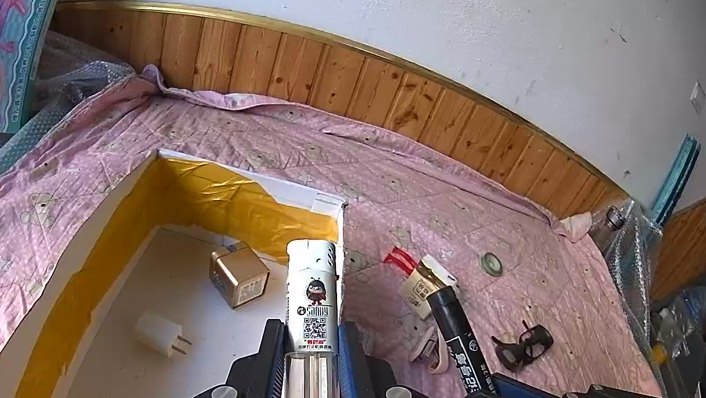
Operator: A time-of-flight sensor at the camera times light round trips. Which gives the longer round trip: the white plug or the white lighter?
Robot: the white plug
Operator: If a tool must reach the white plug from the side facing the white lighter, is that right or left, from the camera's view?
Robot: right
Operator: If you scanned the image starting at its right edge, which would you reach last, the white lighter or the white plug?
Robot: the white plug
